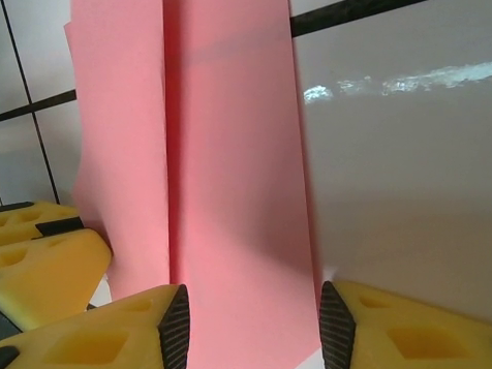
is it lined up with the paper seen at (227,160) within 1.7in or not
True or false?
true
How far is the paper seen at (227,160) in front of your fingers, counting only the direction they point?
I'd say 2.5cm.
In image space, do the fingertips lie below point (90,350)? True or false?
False.
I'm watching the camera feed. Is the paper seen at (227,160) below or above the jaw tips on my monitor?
In the photo, the paper seen at (227,160) is above the jaw tips.
